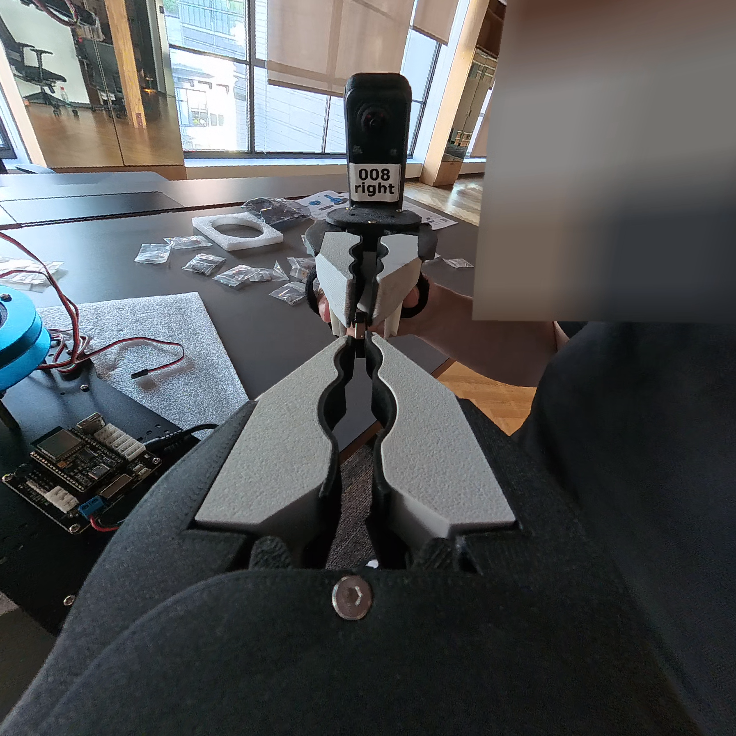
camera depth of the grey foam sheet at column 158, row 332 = 36.8 centimeters
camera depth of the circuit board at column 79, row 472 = 20.8 centimeters
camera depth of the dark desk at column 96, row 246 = 47.8 centimeters
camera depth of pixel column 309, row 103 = 413.0 centimeters
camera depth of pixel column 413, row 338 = 49.0 centimeters
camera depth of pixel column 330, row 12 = 355.3 centimeters
